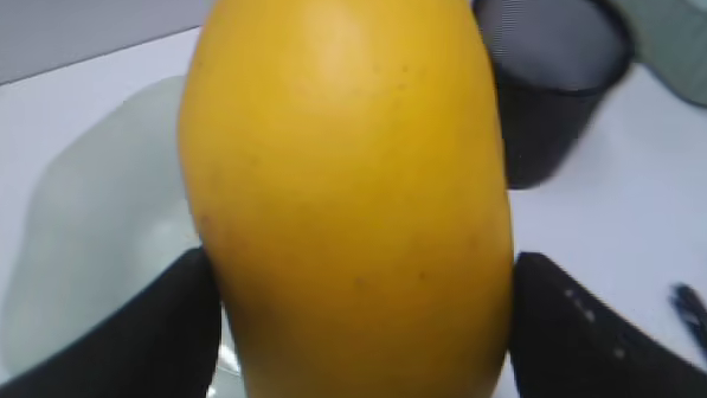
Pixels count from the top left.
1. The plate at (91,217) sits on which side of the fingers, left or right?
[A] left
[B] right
A
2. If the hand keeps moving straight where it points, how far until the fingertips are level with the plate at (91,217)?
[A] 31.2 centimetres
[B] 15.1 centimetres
B
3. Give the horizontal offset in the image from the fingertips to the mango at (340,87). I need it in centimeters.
Left 0.4 centimetres
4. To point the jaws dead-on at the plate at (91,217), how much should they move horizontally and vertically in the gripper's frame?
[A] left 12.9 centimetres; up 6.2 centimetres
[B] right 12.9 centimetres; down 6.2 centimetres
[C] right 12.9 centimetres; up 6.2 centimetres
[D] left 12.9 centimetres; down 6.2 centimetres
D
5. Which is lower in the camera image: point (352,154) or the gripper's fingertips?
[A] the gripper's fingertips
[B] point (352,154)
A
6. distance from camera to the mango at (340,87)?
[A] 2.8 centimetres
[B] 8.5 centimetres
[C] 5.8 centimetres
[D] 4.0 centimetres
B
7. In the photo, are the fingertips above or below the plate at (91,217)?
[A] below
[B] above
A
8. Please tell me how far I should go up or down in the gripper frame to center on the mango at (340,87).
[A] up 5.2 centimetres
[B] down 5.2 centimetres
A
